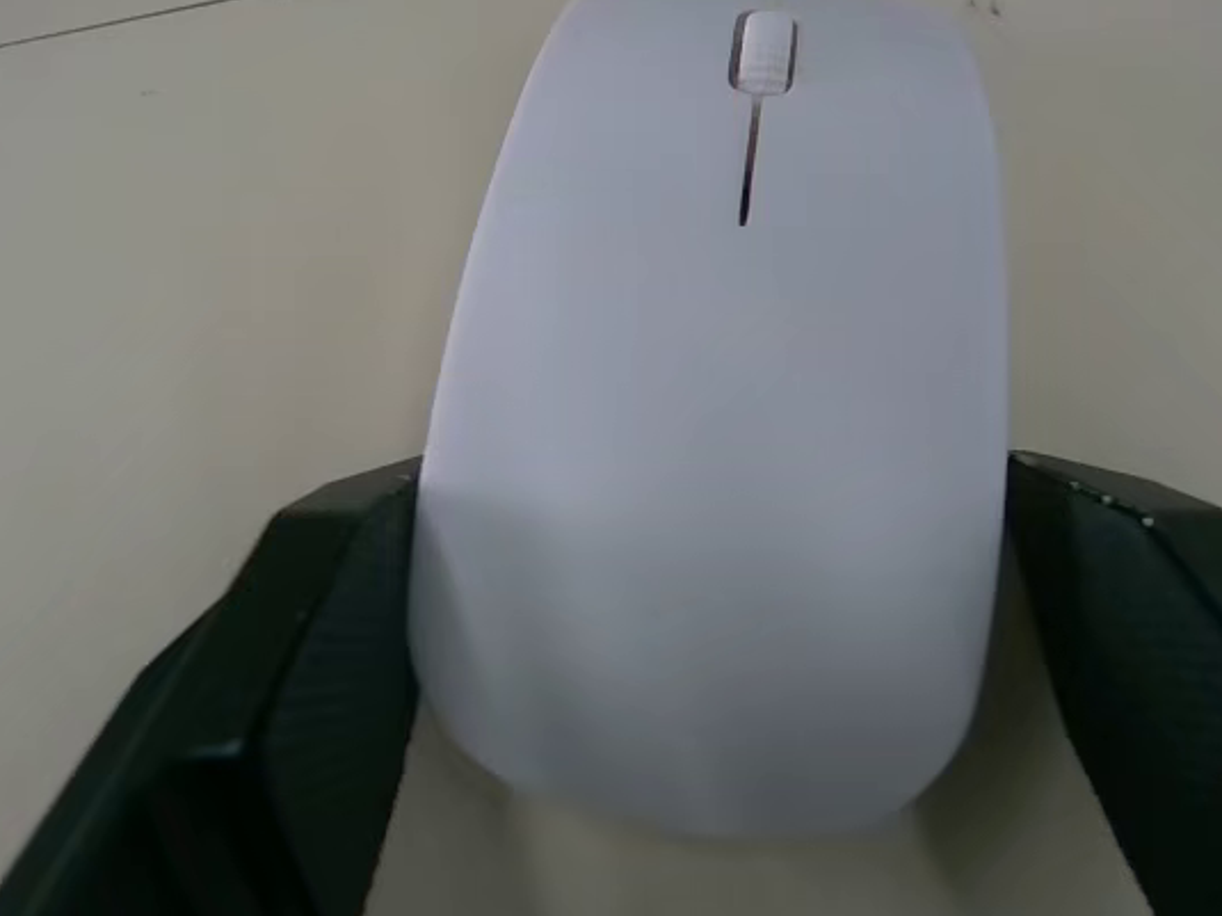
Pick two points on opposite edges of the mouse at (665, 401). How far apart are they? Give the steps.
True size ≈ 5.7 cm
Edge pixels: (439, 381), (1005, 433)
Size in the image = √((1005 − 439)² + (433 − 381)²) = 568 px
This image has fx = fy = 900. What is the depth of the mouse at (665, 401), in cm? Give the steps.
Depth = focal length × true size / size in the image = 900 × 5.7 / 568 = 9.0 cm
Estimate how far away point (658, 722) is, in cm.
8.2
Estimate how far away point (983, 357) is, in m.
0.089
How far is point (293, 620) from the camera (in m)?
0.066
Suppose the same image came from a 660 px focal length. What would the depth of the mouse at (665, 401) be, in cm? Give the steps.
Depth = focal length × true size / size in the image = 660 × 5.7 / 568 = 6.6 cm
